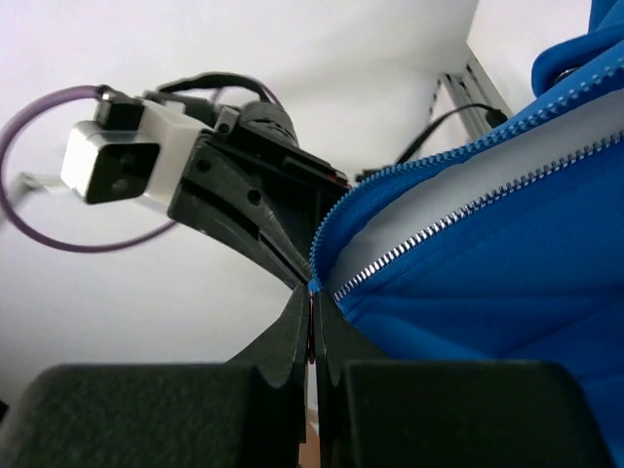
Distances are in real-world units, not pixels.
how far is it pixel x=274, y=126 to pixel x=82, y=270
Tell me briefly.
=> Just about 117.6 cm.
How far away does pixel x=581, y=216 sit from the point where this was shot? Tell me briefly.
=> Around 12.2 cm.
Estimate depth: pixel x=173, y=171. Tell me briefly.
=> 23.2 cm, roughly.
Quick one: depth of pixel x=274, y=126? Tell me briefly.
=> Around 28.1 cm.
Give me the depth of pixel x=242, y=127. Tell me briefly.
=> I'd say 22.3 cm.
